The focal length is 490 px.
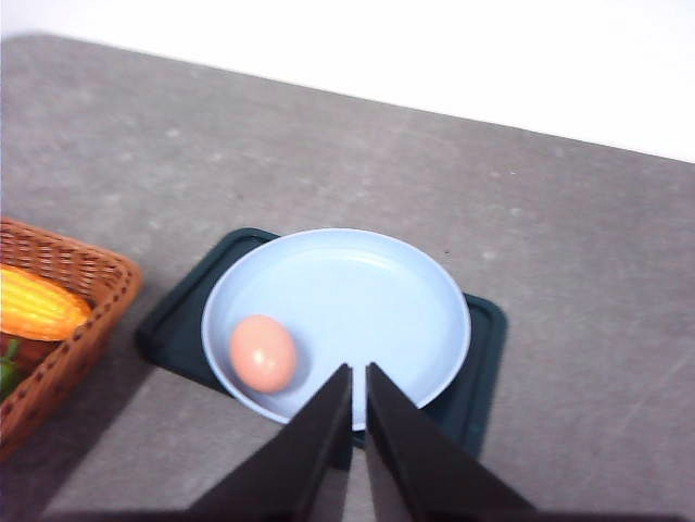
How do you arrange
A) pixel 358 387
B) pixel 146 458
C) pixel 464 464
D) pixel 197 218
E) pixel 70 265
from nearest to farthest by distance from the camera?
pixel 464 464 → pixel 358 387 → pixel 146 458 → pixel 70 265 → pixel 197 218

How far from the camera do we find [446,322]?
0.386 m

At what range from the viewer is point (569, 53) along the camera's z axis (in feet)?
1.973

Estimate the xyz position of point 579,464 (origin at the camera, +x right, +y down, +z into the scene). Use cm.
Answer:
(14.7, 13.6, 32.7)

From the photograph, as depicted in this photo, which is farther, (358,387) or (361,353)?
(361,353)

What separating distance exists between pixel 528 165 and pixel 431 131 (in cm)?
13.6

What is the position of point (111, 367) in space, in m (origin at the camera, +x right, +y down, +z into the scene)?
(-0.182, 0.079, 0.365)

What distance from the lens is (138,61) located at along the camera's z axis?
0.780 metres

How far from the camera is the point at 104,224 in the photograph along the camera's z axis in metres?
0.485

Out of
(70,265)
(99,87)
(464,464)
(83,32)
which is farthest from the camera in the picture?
(83,32)

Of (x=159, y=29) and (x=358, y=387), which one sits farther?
(x=159, y=29)

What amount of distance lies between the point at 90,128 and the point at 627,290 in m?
0.635

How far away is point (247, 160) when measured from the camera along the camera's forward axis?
586mm

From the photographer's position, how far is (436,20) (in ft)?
2.063

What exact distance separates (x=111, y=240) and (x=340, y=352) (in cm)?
25.5

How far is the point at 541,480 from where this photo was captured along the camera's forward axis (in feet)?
1.044

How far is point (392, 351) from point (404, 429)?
291 millimetres

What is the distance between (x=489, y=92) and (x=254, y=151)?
32.3 centimetres

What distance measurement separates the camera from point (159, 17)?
2.491ft

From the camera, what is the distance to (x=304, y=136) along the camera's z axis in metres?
0.632

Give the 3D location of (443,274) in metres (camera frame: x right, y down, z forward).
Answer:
(0.071, 0.012, 0.404)

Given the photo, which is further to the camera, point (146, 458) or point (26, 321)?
point (26, 321)

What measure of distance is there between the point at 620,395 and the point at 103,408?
0.372 meters
